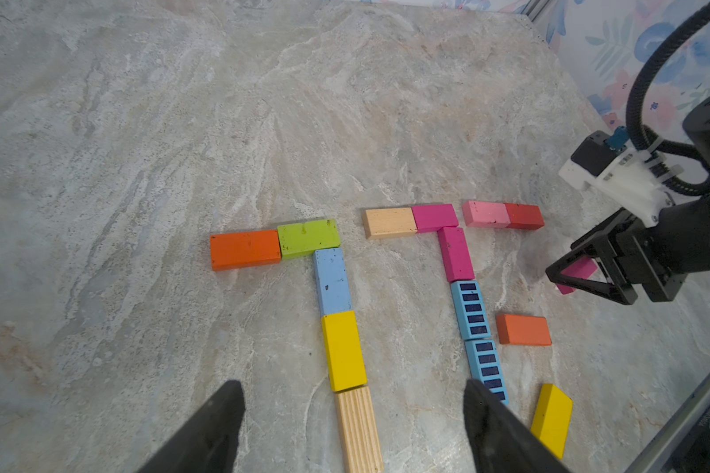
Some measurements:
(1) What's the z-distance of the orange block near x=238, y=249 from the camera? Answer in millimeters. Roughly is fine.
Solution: ~276 mm
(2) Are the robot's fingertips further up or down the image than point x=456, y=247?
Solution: down
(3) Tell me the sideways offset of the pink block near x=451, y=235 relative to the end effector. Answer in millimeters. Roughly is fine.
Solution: 115 mm to the right
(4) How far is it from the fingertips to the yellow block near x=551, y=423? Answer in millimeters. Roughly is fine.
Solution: ~319 mm
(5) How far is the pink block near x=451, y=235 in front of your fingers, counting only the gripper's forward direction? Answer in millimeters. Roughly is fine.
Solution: ~249 mm
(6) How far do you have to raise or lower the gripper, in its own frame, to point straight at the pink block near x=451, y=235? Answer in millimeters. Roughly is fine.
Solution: 85 mm down
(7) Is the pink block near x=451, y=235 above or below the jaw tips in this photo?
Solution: above
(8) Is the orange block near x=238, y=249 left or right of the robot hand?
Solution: left
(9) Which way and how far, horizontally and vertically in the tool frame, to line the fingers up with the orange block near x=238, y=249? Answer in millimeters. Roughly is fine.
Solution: 108 mm to the left; 58 mm down
